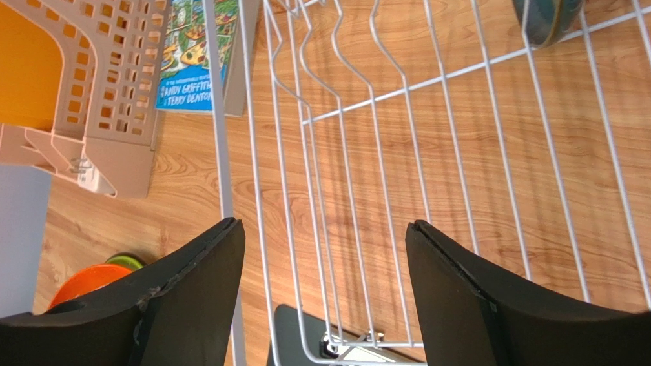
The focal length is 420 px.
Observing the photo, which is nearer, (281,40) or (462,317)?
(462,317)

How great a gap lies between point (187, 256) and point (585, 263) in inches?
10.49

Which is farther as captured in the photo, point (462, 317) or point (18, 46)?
point (18, 46)

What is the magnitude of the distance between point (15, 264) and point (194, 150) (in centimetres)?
48.9

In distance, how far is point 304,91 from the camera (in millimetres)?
410

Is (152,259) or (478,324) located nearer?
(478,324)

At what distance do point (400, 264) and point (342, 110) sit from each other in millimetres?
146

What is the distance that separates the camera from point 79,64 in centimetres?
51.8

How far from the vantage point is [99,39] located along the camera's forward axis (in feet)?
1.508

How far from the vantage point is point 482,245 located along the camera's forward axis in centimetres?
30.9

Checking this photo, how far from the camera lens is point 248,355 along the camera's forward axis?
0.428 m

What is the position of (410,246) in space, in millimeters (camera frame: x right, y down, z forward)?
(29, 22, 142)

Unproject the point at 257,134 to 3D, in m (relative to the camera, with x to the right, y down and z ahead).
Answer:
(-0.072, -0.051, 0.441)

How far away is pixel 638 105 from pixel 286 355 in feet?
1.144

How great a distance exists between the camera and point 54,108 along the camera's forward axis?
535mm

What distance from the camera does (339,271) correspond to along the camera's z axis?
37.6cm

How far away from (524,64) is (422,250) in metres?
0.236

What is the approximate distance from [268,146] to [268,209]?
0.065 m

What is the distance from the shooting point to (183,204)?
0.501m

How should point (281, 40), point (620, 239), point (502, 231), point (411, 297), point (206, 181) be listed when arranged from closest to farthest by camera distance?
point (620, 239)
point (502, 231)
point (411, 297)
point (281, 40)
point (206, 181)

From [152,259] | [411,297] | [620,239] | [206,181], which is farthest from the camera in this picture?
[152,259]

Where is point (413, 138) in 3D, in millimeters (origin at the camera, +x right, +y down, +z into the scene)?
(72, -37, 343)

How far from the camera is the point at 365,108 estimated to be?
1.216 ft
